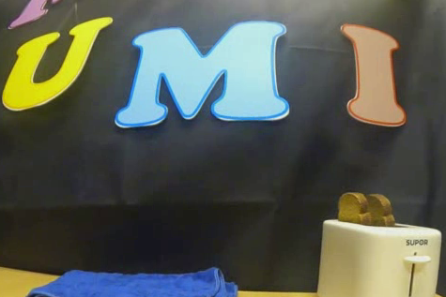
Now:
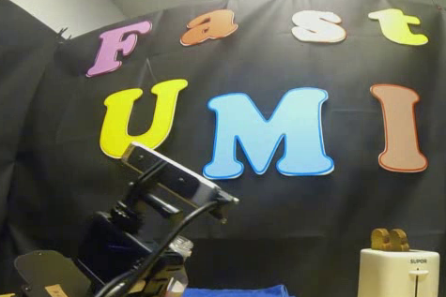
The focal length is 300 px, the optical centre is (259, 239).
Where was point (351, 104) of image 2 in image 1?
[315, 42]
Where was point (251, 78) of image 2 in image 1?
[191, 13]
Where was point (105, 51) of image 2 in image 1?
[35, 2]
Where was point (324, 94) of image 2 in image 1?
[281, 28]
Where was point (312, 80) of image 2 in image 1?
[268, 15]
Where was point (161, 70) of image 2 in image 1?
[87, 13]
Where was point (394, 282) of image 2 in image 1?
[382, 272]
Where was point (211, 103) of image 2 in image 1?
[137, 40]
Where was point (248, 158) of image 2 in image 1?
[174, 100]
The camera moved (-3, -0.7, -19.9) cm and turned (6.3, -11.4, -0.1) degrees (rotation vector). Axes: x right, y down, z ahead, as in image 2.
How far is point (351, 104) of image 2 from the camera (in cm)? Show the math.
Same point in image 1: (315, 42)
Lens distortion: too large to triangulate
Depth ≈ 74.4 cm
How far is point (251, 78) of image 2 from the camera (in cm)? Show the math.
Same point in image 1: (191, 13)
Lens distortion: too large to triangulate
Depth ≈ 79.8 cm
